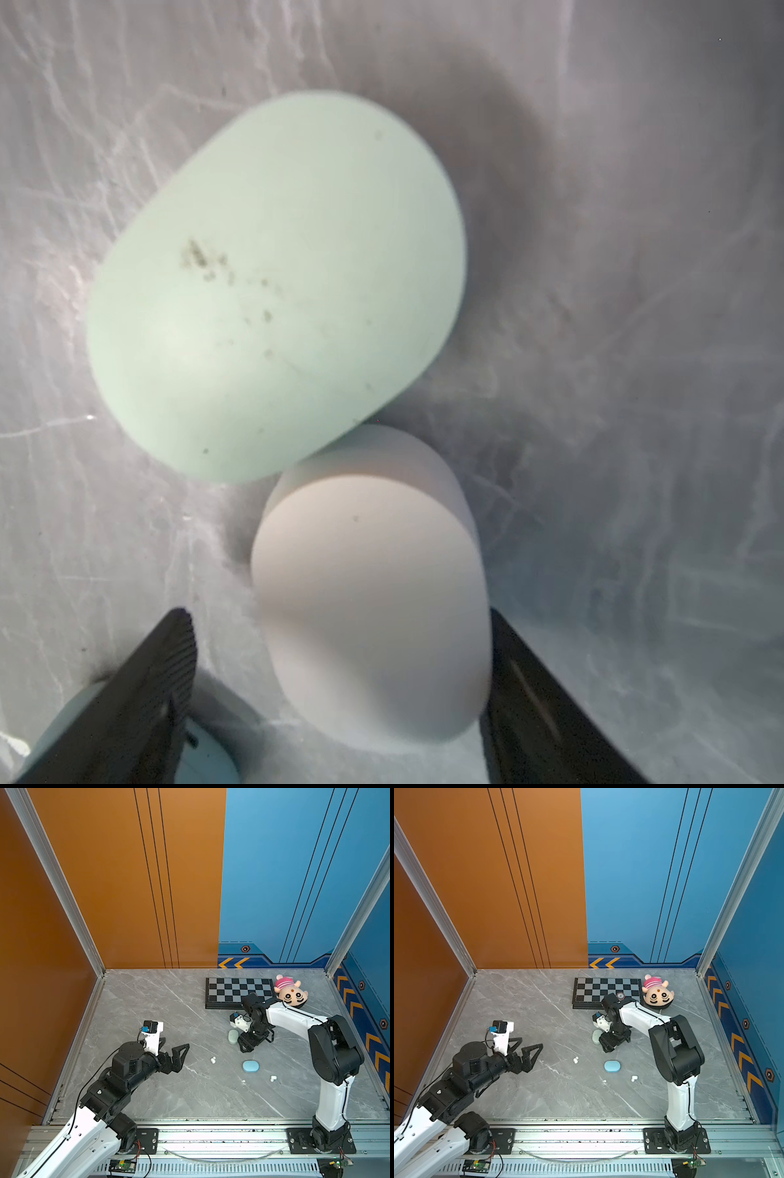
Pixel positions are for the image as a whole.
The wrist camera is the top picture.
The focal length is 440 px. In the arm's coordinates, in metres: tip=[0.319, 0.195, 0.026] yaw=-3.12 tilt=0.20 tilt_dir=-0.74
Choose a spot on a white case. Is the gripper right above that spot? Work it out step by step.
White case: pixel (370, 596)
Where the gripper would land: (327, 630)
Gap right in the picture ≈ 0.009 m
Gap up in the picture ≈ 0.023 m
Picture right, in the arm's axes = (cos(yaw), sin(yaw)) = (cos(-3.12), sin(-3.12)) = (-1.000, -0.022)
Picture up, in the arm's axes = (-sin(yaw), cos(yaw)) = (0.022, -1.000)
Move = gap right · picture right + gap up · picture up = 0.009 · (-1.000, -0.022) + 0.023 · (0.022, -1.000) = (-0.008, -0.023) m
Target = tip + move = (0.319, 0.195) + (-0.008, -0.023) = (0.311, 0.172) m
Distance to move = √((-0.008)² + (-0.023)²) = 0.024 m
Lined up (within 0.02 m)? 0.024 ≥ 0.02, so no
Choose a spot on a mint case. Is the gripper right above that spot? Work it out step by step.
Mint case: pixel (274, 285)
Where the gripper would land: (327, 630)
Gap right in the picture ≈ -0.004 m
Gap up in the picture ≈ 0.071 m
Picture right, in the arm's axes = (cos(yaw), sin(yaw)) = (cos(-3.12), sin(-3.12)) = (-1.000, -0.022)
Picture up, in the arm's axes = (-sin(yaw), cos(yaw)) = (0.022, -1.000)
Move = gap right · picture right + gap up · picture up = -0.004 · (-1.000, -0.022) + 0.071 · (0.022, -1.000) = (0.006, -0.071) m
Target = tip + move = (0.319, 0.195) + (0.006, -0.071) = (0.325, 0.124) m
Distance to move = √(0.006² + (-0.071)²) = 0.071 m
Lined up (within 0.02 m)? 0.071 ≥ 0.02, so no
